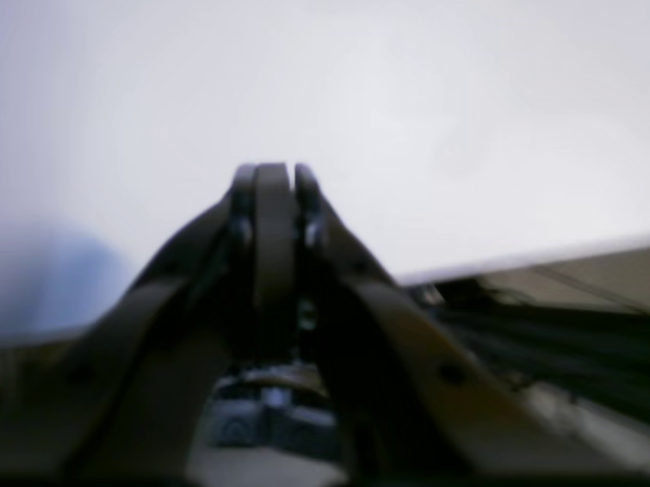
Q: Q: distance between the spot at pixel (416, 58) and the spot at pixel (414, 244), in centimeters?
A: 7.2 cm
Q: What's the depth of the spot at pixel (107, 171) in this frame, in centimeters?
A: 18.0 cm
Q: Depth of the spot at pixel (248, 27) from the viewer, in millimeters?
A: 182 mm
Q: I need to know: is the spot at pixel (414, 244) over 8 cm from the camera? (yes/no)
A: yes
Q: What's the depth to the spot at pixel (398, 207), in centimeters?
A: 18.0 cm
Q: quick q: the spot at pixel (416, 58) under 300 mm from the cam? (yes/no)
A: yes
